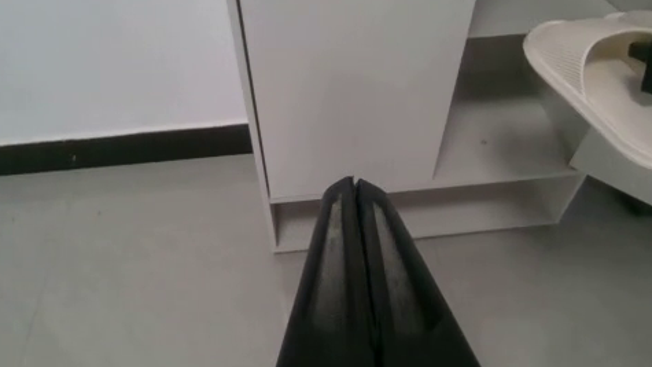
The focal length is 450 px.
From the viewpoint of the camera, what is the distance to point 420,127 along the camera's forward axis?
49.6 cm

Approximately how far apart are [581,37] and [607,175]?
11.08 inches

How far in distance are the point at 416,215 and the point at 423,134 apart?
0.194 m

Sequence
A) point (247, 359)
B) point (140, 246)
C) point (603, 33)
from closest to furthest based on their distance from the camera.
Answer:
point (603, 33), point (247, 359), point (140, 246)

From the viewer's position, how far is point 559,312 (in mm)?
584

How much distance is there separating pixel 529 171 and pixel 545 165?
0.024 metres

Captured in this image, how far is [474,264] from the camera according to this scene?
63.1cm

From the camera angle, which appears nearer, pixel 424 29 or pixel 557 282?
pixel 424 29

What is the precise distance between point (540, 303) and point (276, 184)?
384 mm

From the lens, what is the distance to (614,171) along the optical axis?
0.537m

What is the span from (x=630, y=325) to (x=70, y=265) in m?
0.760

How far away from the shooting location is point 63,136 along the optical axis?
698 millimetres

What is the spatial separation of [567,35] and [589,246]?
42.4 cm

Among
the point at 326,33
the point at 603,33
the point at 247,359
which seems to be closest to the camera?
the point at 603,33

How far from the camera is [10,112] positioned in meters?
0.658

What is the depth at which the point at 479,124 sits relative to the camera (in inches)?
24.64

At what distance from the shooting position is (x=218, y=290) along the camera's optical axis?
0.595m

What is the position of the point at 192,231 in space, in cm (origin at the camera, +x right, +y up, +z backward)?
(-19.9, -7.2, -66.1)

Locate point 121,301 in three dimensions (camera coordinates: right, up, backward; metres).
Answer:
(-0.274, -0.157, -0.582)

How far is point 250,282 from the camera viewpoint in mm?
604

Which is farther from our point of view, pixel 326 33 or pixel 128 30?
pixel 128 30

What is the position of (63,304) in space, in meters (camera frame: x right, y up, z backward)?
(-0.350, -0.161, -0.578)
